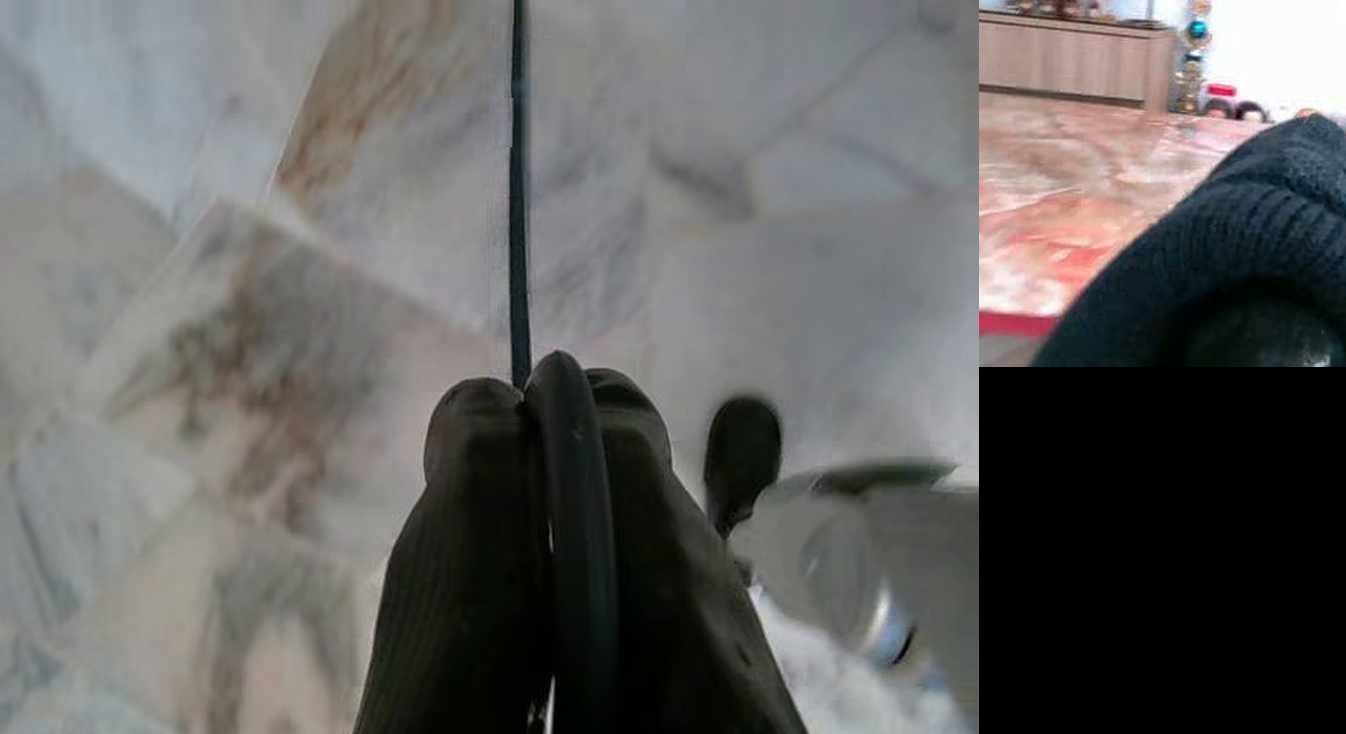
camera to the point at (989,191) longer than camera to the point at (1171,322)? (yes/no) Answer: Yes.
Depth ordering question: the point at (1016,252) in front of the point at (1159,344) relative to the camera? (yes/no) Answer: No.
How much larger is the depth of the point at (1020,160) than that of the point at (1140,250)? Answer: 746 millimetres.
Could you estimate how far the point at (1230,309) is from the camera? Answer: 59 millimetres.
